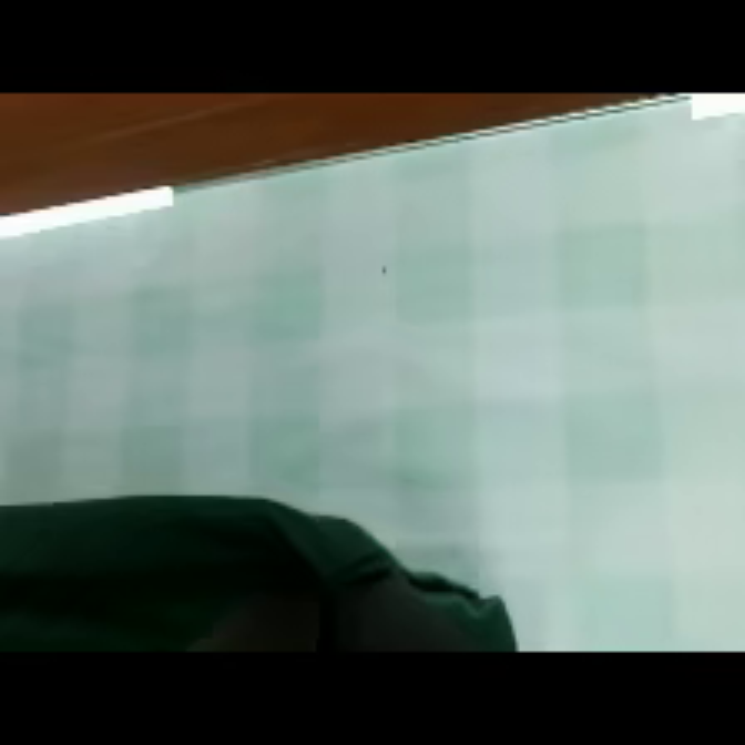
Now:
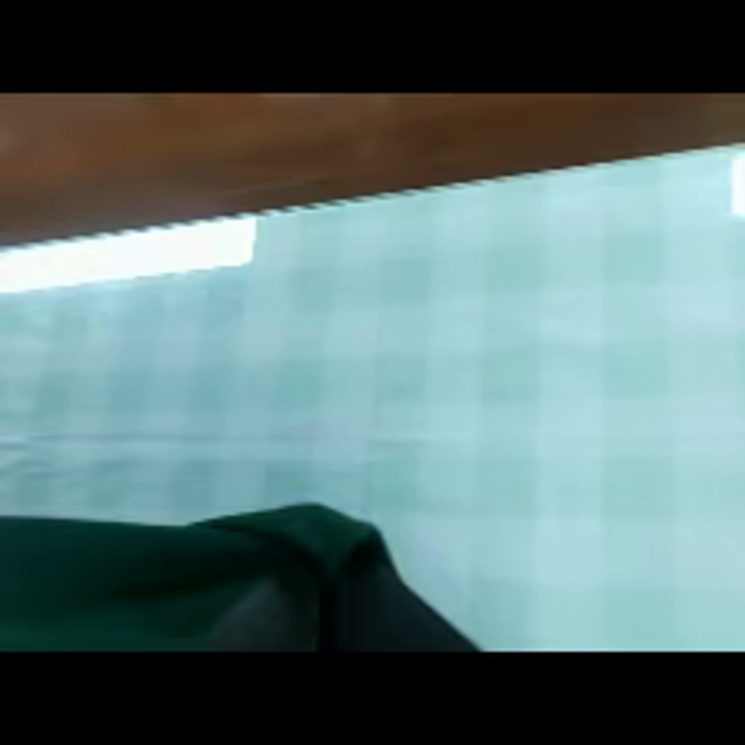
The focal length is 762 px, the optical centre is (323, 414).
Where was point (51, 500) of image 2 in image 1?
out of view
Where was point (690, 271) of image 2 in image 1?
[694, 287]
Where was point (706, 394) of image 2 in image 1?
[730, 484]
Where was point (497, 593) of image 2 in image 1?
out of view
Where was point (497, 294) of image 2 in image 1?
[416, 329]
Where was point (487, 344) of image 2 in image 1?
[406, 407]
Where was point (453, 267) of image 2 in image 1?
[354, 290]
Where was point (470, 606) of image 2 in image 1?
out of view
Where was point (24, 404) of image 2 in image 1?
out of view
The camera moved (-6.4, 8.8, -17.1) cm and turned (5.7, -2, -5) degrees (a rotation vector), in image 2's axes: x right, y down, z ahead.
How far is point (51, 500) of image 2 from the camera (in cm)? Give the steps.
Match in image 1: out of view, so can't triangulate
Depth by eye ≈ 63.6 cm
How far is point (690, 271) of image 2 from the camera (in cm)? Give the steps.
Match in image 1: (694, 287)
Lens distortion: small
Corrected for the turn = (694, 287) rotated by (-5.7, 2, 5) degrees = (730, 396)
Shift in y = 396 - 271 = 125 px
Pixels from centre = 396 - 414 = -18 px
Depth = (focal length * move down - pixels from centre * move ahead) / shift = (762 * 8.8 - (-18) * (-17.1)) / 125 = (6705.6 - 307.8) / 125 = 6397.8 / 125 = 51.2 cm
